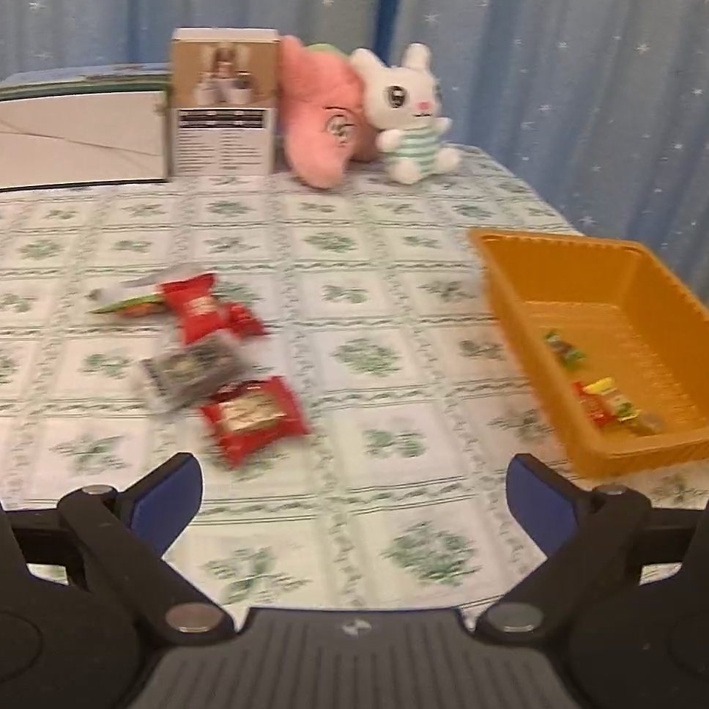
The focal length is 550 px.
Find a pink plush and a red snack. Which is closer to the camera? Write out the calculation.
Pink plush: pixel (326, 127), depth ≈ 66.5 cm
Red snack: pixel (249, 415), depth ≈ 32.5 cm
Comparison: 32.5 < 66.5
Answer: red snack
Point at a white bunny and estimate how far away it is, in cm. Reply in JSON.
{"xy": [403, 105], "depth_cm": 65.0}
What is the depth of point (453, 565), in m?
0.287
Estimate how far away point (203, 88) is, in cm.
60.4
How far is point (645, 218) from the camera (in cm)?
102.8
